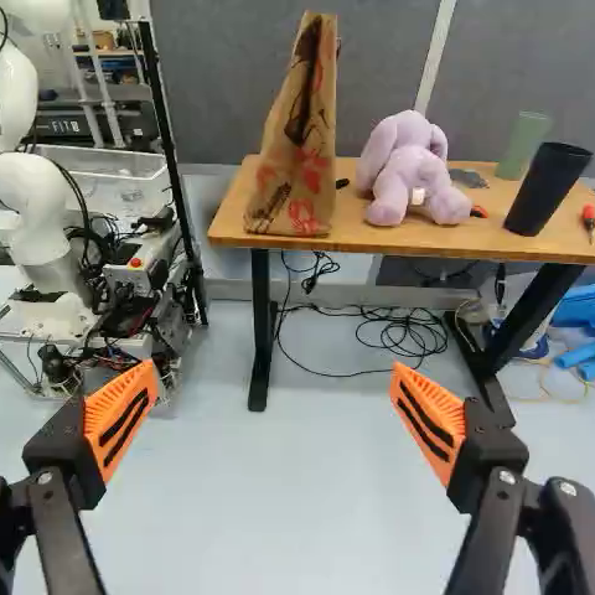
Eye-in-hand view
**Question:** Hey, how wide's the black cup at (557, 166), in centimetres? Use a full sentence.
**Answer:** The breadth of the black cup at (557, 166) is about 8.0 cm.

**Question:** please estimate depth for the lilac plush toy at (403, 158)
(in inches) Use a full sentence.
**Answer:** The lilac plush toy at (403, 158) appears at a camera distance of 25.0 in.

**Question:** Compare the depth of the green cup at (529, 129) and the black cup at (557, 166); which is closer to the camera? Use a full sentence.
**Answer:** In the depth comparison of the green cup at (529, 129) and the black cup at (557, 166), the closer one is the black cup.

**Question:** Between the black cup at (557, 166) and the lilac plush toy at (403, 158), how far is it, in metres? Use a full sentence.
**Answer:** As the crow flies, the lilac plush toy at (403, 158) to the black cup at (557, 166) is 0.272 m.

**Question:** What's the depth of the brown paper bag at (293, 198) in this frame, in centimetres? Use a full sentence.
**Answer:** Seen from the camera, the brown paper bag at (293, 198) lies at a depth of 57.3 cm.

